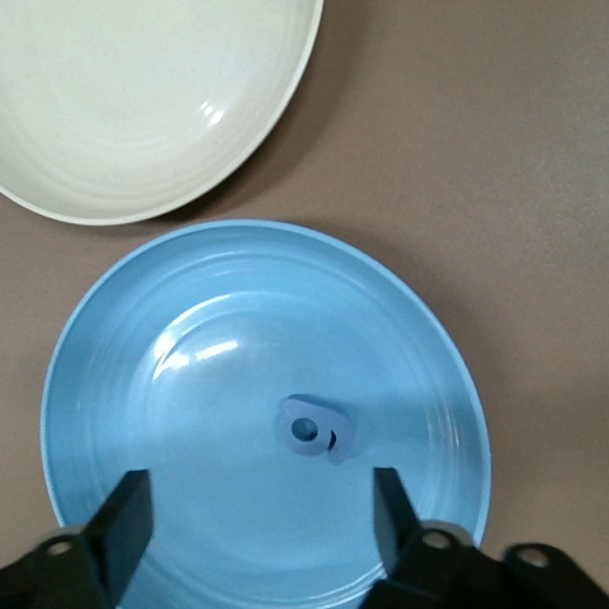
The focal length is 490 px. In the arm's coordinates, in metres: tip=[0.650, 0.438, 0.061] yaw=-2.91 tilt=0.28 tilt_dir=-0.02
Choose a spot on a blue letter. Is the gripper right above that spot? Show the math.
Blue letter: at (312, 428)
Spot straight below the gripper: (298, 441)
Gap right in the picture ≈ 0.005 m
Gap up in the picture ≈ 0.005 m
Picture right, in the arm's axes = (cos(yaw), sin(yaw)) = (cos(-2.91), sin(-2.91)) = (-0.973, -0.230)
Picture up, in the arm's axes = (-sin(yaw), cos(yaw)) = (0.230, -0.973)
Move = gap right · picture right + gap up · picture up = 0.005 · (-0.973, -0.230) + 0.005 · (0.230, -0.973) = (-0.004, -0.006) m
New position = tip + move = (0.650, 0.438) + (-0.004, -0.006) = (0.646, 0.432) m
Distance to move = √((-0.004)² + (-0.006)²) = 0.007 m
Lined up (within 0.02 m)? 0.007 < 0.02, so yes
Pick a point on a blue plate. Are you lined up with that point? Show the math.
Blue plate: at (140, 382)
Spot straight below the gripper: (298, 441)
Gap right in the picture ≈ -0.081 m
Gap up in the picture ≈ 0.020 m
Picture right, in the arm's axes = (cos(yaw), sin(yaw)) = (cos(-2.91), sin(-2.91)) = (-0.973, -0.230)
Picture up, in the arm's axes = (-sin(yaw), cos(yaw)) = (0.230, -0.973)
Move = gap right · picture right + gap up · picture up = -0.081 · (-0.973, -0.230) + 0.020 · (0.230, -0.973) = (0.083, -0.001) m
New position = tip + move = (0.650, 0.438) + (0.083, -0.001) = (0.733, 0.437) m
Distance to move = √(0.083² + (-0.001)²) = 0.083 m
Lined up (within 0.02 m)? 0.083 ≥ 0.02, so no
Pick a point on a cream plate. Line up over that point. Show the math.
Cream plate: at (114, 90)
Spot straight below the gripper: (298, 441)
Gap right in the picture ≈ -0.091 m
Gap up in the picture ≈ 0.161 m
Picture right, in the arm's axes = (cos(yaw), sin(yaw)) = (cos(-2.91), sin(-2.91)) = (-0.973, -0.230)
Picture up, in the arm's axes = (-sin(yaw), cos(yaw)) = (0.230, -0.973)
Move = gap right · picture right + gap up · picture up = -0.091 · (-0.973, -0.230) + 0.161 · (0.230, -0.973) = (0.126, -0.136) m
New position = tip + move = (0.650, 0.438) + (0.126, -0.136) = (0.776, 0.302) m
Distance to move = √(0.126² + (-0.136)²) = 0.185 m
Lined up to begin with (within 0.02 m)? 0.185 ≥ 0.02, so no
